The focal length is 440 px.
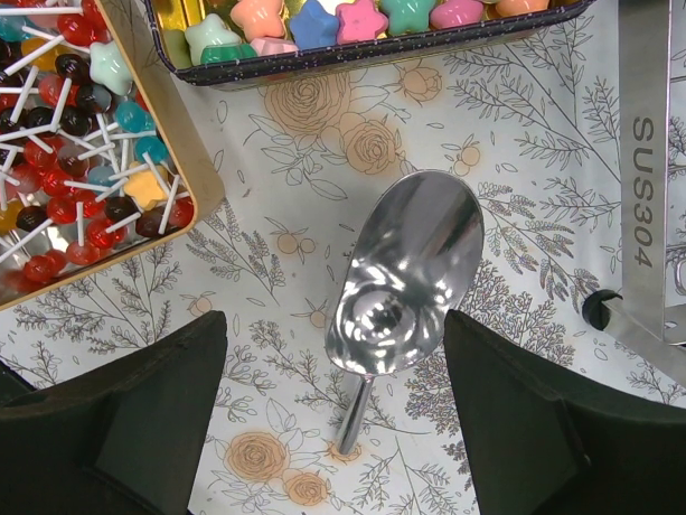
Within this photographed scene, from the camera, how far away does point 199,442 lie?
4.68 inches

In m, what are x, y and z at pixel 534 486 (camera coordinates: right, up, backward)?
(0.036, -0.043, -0.081)

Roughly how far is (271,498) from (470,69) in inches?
11.20

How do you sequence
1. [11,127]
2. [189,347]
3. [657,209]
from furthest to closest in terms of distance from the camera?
[11,127] → [657,209] → [189,347]

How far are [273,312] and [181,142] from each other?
10.6cm

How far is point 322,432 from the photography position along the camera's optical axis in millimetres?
274

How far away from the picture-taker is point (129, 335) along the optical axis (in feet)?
0.825

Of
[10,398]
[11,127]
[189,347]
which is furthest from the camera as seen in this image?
[10,398]

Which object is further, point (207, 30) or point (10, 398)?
point (10, 398)

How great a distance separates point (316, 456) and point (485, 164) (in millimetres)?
204

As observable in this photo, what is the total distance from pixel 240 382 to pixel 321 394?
0.050m

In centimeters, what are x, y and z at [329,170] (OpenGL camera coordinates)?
(-0.7, 4.5, -23.0)

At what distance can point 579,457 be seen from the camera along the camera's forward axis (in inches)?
2.58

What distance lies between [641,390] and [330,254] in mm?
213

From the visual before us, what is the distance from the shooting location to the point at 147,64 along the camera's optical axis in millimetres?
189

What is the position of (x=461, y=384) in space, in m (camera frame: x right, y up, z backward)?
(0.035, -0.038, -0.130)

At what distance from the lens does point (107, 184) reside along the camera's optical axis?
215 mm

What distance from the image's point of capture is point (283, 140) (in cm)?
22.5

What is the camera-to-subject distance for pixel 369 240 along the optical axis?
6.60 inches

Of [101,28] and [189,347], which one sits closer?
[189,347]

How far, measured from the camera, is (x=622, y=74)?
182 millimetres

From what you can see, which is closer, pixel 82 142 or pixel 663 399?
pixel 82 142

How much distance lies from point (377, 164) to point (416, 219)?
2.85 inches
